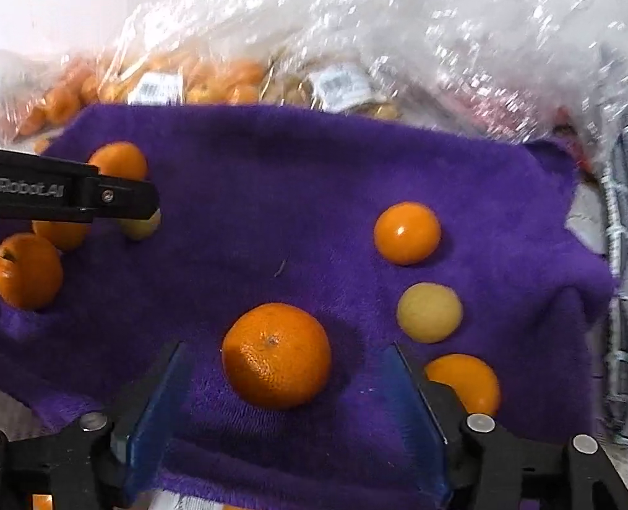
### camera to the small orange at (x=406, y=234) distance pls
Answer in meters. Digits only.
0.179

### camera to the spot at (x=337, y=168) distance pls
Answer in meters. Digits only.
0.237

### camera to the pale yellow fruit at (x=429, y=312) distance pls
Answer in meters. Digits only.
0.154

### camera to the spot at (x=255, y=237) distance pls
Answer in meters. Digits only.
0.206

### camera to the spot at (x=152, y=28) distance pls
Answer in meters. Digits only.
0.291

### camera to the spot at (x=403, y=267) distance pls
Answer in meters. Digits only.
0.192

